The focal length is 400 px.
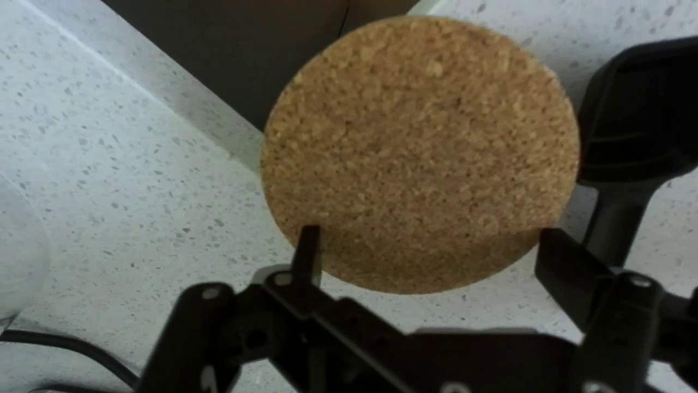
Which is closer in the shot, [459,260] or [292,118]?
[292,118]

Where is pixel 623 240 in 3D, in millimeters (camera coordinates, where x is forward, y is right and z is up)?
(173, 118, -18)

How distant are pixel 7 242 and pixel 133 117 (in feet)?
0.368

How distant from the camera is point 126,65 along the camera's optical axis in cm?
16.5

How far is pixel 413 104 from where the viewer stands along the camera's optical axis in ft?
0.407

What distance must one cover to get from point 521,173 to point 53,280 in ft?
0.828

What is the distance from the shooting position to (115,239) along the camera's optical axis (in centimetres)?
20.9

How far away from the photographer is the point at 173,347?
0.088 metres

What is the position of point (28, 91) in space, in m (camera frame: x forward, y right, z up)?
(0.166, -0.134, 0.044)

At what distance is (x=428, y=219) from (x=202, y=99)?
0.394ft

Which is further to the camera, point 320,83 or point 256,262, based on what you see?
point 256,262

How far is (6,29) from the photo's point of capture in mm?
153

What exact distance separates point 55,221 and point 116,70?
96 millimetres

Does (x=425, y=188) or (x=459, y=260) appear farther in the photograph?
(x=459, y=260)

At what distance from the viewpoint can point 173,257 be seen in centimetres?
21.4

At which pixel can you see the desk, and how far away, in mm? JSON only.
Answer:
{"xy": [126, 191], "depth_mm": 192}

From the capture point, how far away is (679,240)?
0.189 meters

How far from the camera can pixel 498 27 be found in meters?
0.143
